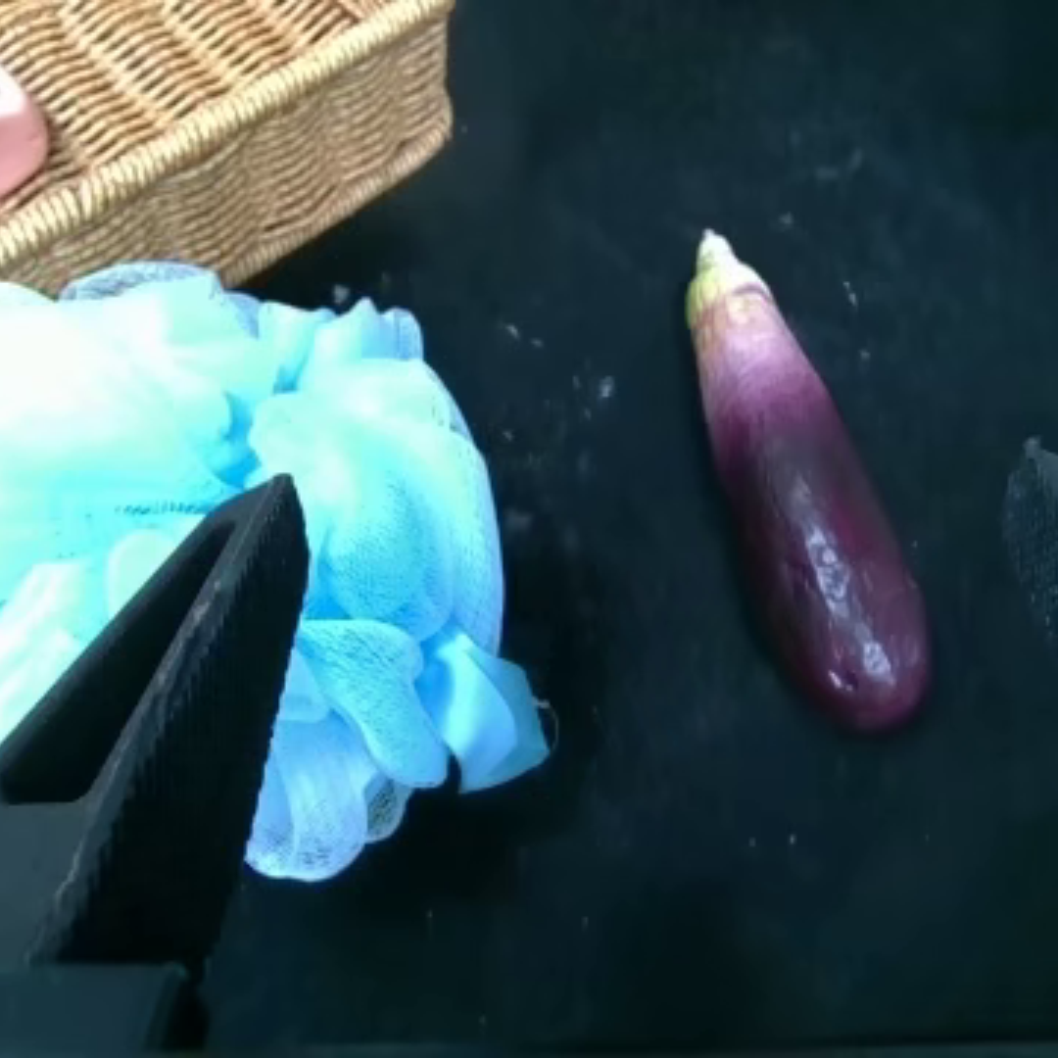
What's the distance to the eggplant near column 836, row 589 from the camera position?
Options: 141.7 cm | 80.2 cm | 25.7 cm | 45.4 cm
25.7 cm
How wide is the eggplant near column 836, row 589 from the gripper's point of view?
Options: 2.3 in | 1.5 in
1.5 in
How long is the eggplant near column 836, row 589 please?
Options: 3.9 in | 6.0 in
6.0 in
